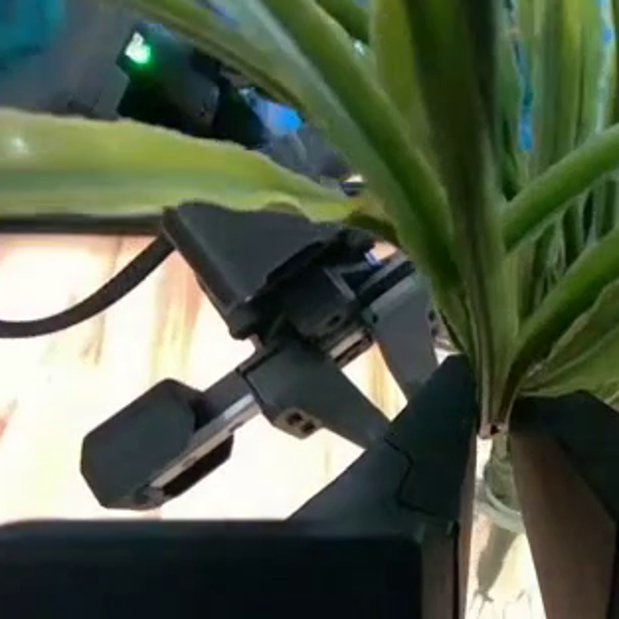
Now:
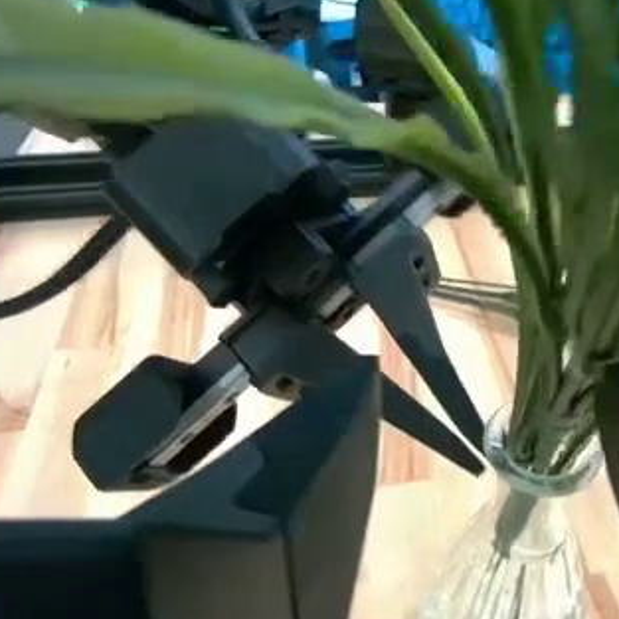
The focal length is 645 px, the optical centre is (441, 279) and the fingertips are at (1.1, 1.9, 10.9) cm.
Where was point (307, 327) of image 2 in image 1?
[321, 365]
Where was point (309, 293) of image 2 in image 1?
[327, 334]
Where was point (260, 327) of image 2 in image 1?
[275, 361]
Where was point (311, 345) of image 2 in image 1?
[322, 383]
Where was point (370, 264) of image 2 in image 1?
[386, 312]
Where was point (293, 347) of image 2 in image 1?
[305, 383]
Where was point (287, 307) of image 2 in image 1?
[304, 345]
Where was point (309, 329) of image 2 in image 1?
[323, 367]
